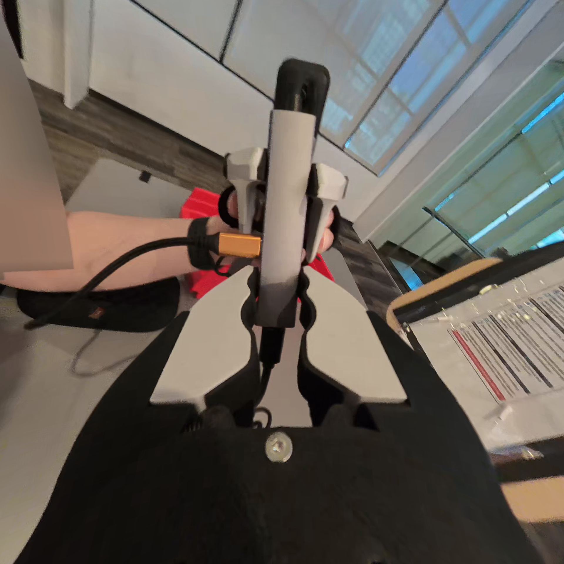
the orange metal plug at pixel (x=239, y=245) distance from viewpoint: 11.8cm
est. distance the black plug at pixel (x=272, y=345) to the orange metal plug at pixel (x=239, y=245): 5.8cm
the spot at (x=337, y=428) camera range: 5.4cm
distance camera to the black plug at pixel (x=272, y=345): 13.4cm
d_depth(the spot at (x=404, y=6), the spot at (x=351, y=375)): 200.6cm
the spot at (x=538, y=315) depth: 36.0cm
